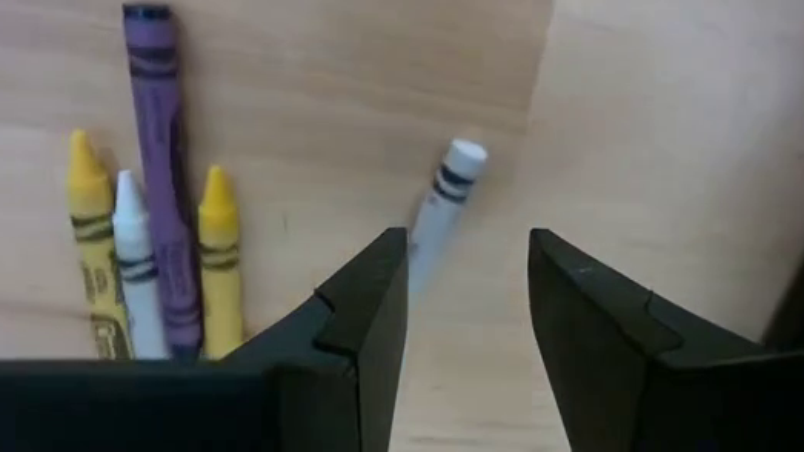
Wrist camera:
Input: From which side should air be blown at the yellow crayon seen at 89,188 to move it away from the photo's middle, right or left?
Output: right
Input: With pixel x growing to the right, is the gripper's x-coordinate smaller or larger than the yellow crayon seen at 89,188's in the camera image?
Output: larger
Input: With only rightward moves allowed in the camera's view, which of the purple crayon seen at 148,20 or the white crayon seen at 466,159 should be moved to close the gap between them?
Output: the purple crayon
